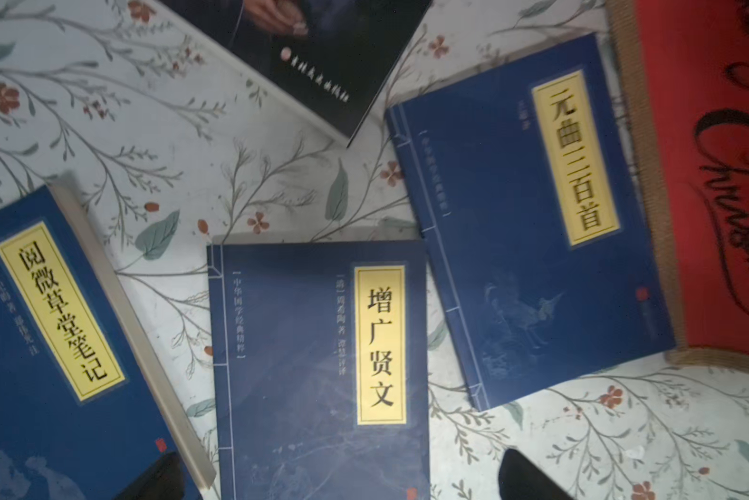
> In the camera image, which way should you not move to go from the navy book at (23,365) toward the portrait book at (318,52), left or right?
Left.
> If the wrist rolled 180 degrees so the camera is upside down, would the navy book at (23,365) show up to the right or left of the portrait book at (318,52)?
Right.
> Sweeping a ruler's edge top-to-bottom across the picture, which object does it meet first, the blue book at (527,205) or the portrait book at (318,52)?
The portrait book.
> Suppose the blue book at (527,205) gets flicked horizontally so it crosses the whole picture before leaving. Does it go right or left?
Left.
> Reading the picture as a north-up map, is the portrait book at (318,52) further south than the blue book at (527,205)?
No.
